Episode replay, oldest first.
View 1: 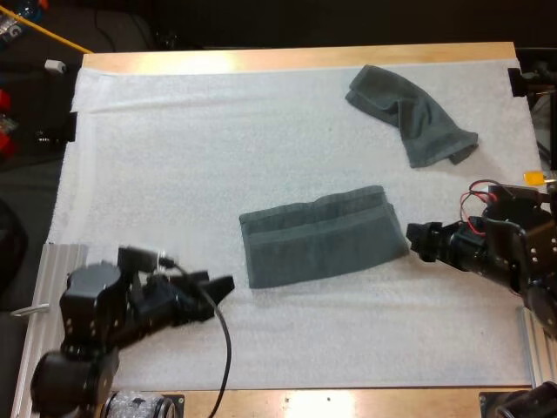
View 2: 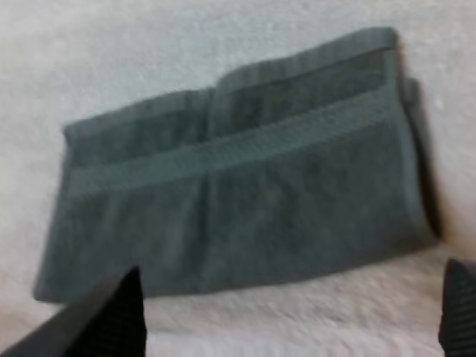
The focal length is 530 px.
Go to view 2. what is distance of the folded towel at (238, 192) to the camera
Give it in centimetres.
Close to 37.1cm.

